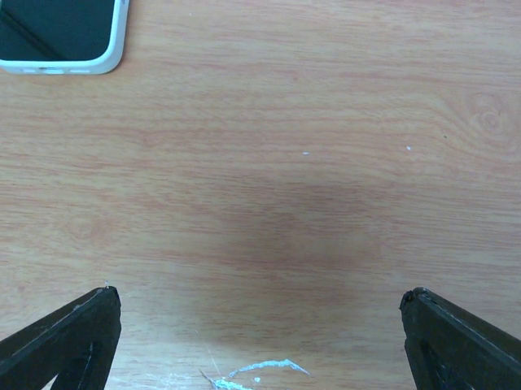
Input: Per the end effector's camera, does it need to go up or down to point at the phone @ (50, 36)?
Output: up
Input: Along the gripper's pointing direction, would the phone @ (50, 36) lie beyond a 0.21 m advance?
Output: nope
